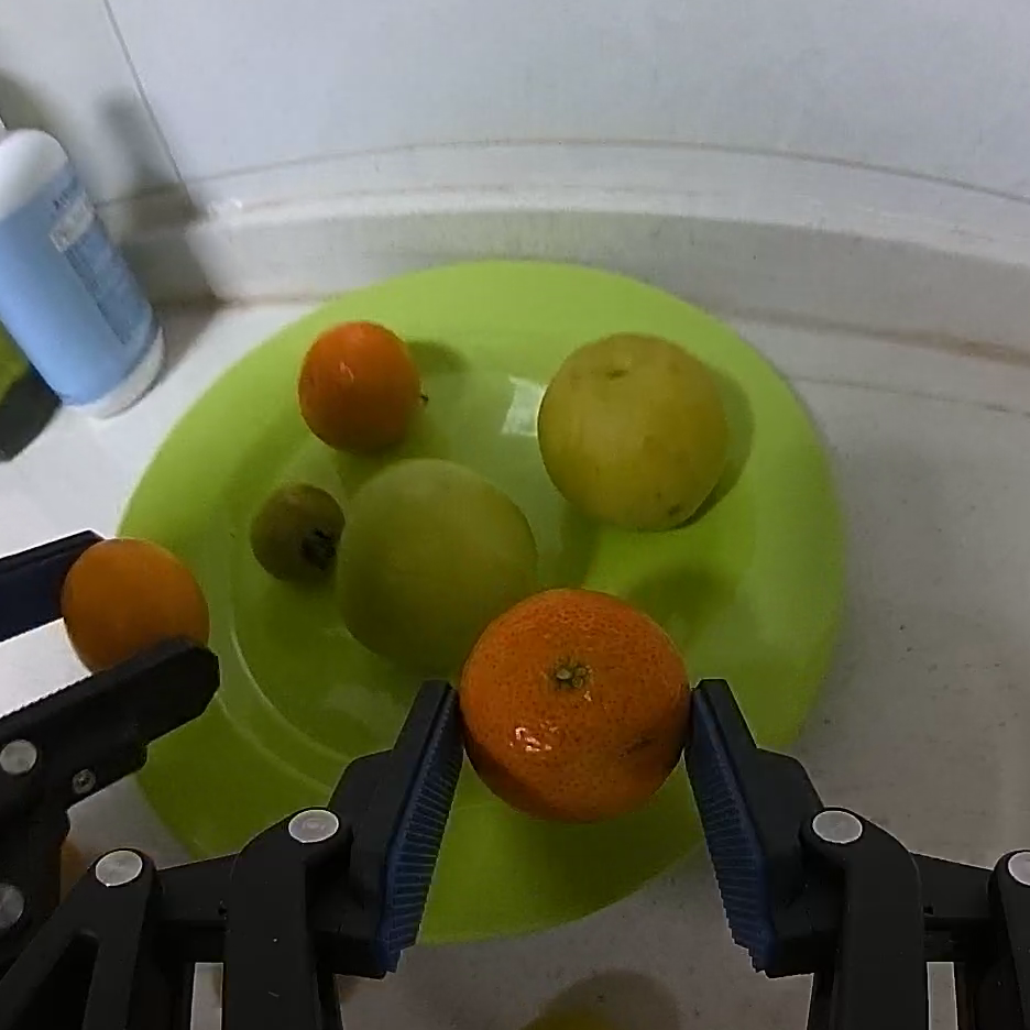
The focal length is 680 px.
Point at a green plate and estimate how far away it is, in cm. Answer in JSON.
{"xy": [743, 584], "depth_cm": 16.6}
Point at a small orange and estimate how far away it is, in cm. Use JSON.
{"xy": [572, 689], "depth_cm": 10.5}
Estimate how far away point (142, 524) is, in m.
0.192
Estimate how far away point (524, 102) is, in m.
0.202
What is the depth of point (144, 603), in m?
0.118
